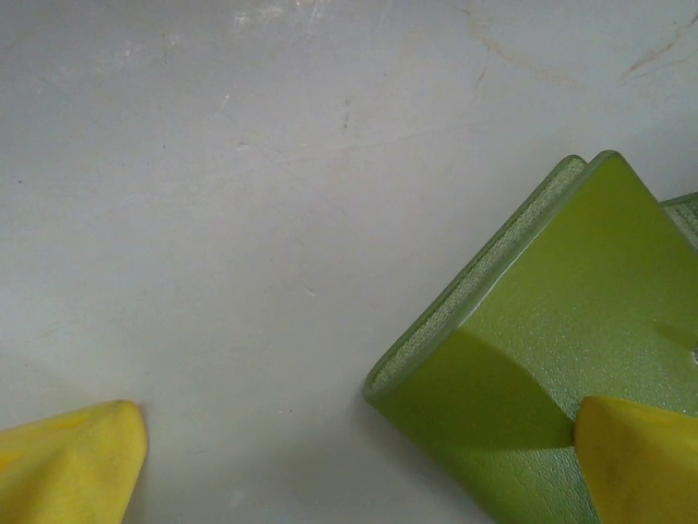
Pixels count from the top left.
**Question:** What's the range from the camera to point 303,407? Tell me briefly.
**Answer:** 9.9 cm from the camera.

**Question:** I'd like the distance from the camera to point 556,457. Tell me briefly.
**Answer:** 9.1 cm, roughly.

**Question:** I need the actual distance from point 651,68 to point 118,238, not the on-screen one. Tell me briefly.
**Answer:** Somewhere around 13.6 cm.

**Question:** how far point 303,407 from point 506,214
Tell me briefly.
**Answer:** Close to 6.7 cm.

**Question:** Does the gap between the lens and point 651,68 exceed 20 cm? Answer yes or no.
**Answer:** no

**Question:** Tell me if point 461,141 is nearer to the camera than 5 cm. Answer yes or no.
**Answer:** no

**Question:** Checking: how far is point 506,214 from my camera right now? Tell me briefly.
**Answer:** Maybe 10.4 cm.

**Question:** distance from point 556,457 to point 302,283? Tell me briefly.
**Answer:** It's about 6.7 cm.

